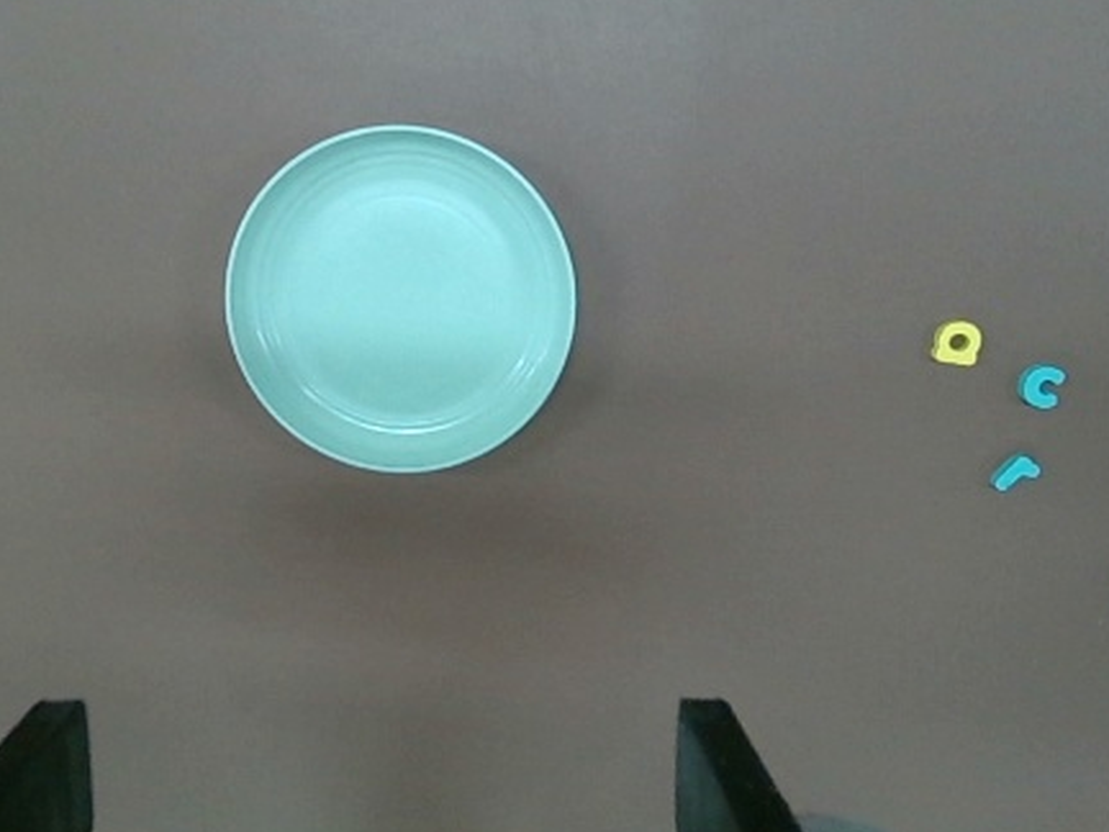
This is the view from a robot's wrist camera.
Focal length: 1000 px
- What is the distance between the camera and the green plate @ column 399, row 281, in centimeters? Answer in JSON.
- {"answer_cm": 58.1}
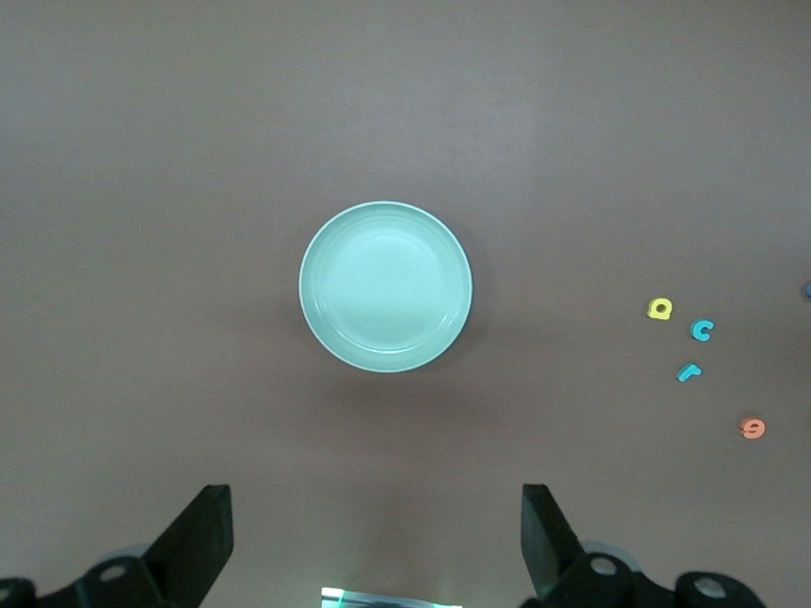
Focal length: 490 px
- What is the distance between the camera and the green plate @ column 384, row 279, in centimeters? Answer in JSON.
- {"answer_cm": 58.1}
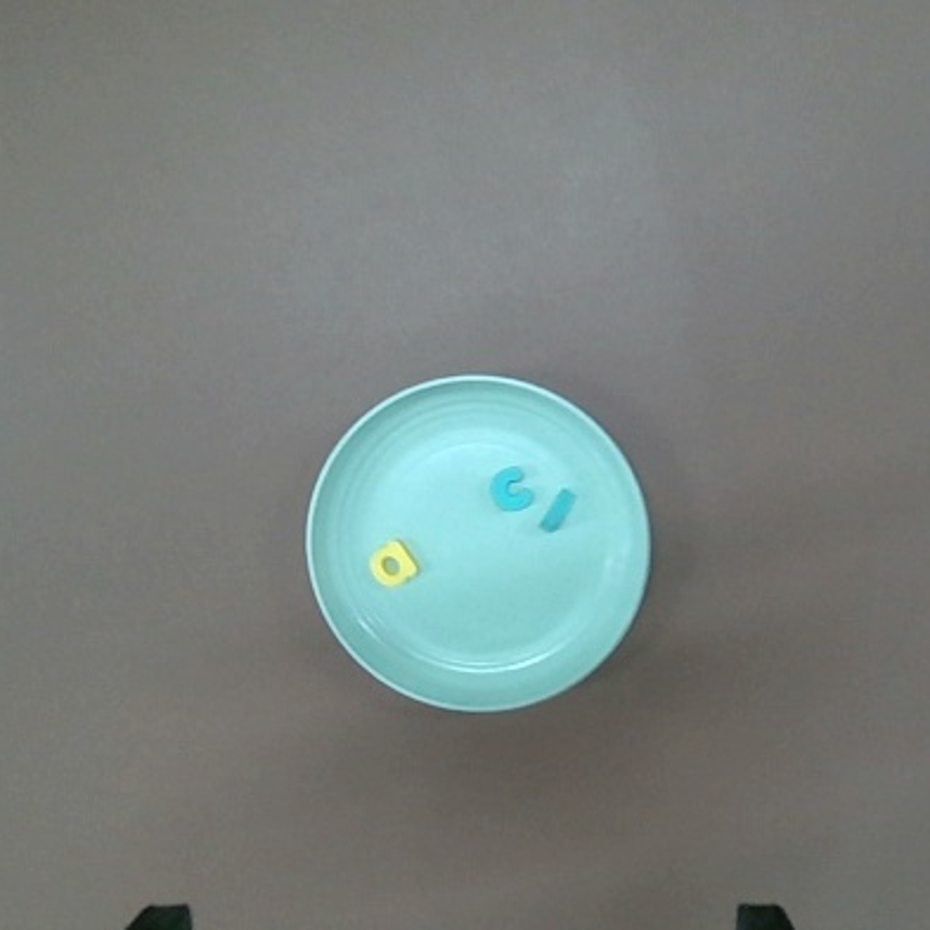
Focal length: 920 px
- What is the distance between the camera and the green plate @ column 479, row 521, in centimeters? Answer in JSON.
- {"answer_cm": 55.0}
